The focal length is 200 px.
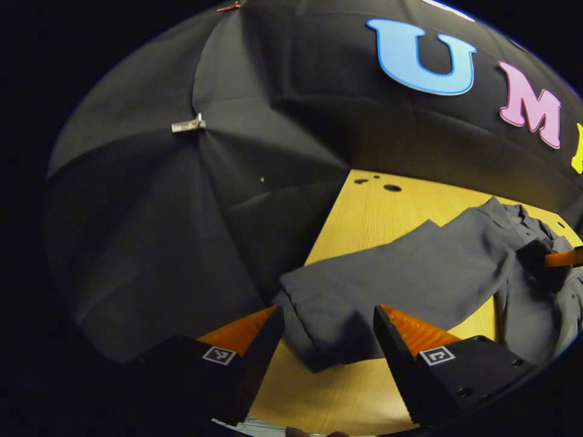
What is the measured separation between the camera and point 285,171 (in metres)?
0.591

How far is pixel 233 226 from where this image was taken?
1.777ft

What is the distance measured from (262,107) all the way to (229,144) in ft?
0.514

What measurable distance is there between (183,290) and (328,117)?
0.660 metres

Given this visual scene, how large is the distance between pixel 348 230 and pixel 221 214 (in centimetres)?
34.6

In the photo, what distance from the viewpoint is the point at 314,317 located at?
0.600 ft

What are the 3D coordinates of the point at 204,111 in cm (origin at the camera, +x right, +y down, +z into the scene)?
(-24.9, -31.6, 40.9)

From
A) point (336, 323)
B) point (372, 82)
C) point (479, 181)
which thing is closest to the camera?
point (336, 323)

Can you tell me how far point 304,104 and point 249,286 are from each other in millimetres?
645

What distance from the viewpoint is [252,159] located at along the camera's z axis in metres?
0.536

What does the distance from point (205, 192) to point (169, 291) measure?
295 millimetres

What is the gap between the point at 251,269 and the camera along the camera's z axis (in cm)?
58.8

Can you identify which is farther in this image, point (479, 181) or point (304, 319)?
point (479, 181)

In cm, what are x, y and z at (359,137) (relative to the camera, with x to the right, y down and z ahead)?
(19.7, -28.5, 52.1)

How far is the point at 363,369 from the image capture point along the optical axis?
0.124 meters

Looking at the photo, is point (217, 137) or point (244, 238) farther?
point (244, 238)

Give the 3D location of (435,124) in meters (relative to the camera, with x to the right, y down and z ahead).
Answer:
(0.390, -0.317, 0.377)

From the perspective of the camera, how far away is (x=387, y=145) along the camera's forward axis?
1.664ft

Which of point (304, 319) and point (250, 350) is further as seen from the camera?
point (304, 319)

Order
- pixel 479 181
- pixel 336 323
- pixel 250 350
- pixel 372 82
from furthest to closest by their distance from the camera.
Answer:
1. pixel 479 181
2. pixel 372 82
3. pixel 336 323
4. pixel 250 350

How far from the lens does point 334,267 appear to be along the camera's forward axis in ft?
0.808

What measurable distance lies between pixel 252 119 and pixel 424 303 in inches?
23.83

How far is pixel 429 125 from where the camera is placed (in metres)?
0.392
